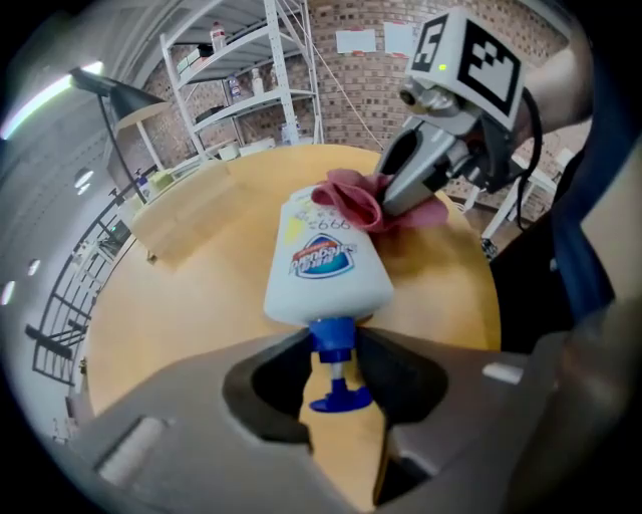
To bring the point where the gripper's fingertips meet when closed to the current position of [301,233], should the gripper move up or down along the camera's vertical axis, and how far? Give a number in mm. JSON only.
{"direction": "up", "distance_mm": 70}

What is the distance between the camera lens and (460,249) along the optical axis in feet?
0.498

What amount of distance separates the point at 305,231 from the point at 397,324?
4.22 inches

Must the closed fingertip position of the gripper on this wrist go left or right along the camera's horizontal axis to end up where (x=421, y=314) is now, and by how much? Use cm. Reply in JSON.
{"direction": "right", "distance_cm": 7.4}

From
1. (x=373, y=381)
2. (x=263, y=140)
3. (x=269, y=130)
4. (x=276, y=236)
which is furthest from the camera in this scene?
(x=269, y=130)

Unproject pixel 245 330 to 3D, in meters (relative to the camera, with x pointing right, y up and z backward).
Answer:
(-0.076, -0.070, -0.120)

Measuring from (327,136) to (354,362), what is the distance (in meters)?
1.625

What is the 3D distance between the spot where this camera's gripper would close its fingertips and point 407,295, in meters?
0.070

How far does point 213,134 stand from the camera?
1.266m

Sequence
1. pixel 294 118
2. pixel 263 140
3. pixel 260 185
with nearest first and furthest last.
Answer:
pixel 260 185 < pixel 294 118 < pixel 263 140

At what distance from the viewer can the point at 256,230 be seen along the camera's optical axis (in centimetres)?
20.5

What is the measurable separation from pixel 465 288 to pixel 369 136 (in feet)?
4.904

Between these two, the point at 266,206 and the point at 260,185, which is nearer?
the point at 266,206

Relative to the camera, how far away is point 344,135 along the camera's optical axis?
1.158 metres

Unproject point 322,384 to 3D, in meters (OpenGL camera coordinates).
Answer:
(-0.004, -0.097, -0.092)

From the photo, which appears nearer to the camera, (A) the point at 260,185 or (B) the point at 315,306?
(B) the point at 315,306

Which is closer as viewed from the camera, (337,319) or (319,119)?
(337,319)

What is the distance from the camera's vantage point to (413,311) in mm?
118

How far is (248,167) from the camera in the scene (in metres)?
0.421

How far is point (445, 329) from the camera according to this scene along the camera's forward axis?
0.338ft

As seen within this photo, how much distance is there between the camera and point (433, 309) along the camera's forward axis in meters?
0.116

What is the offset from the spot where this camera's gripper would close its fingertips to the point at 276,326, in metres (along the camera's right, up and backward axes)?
(-0.053, -0.010, -0.012)

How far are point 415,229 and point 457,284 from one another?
85mm

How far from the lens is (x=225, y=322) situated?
12.5 cm

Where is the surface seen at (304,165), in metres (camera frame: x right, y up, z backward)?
(-0.061, 0.234, -0.356)

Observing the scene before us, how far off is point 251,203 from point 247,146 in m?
1.157
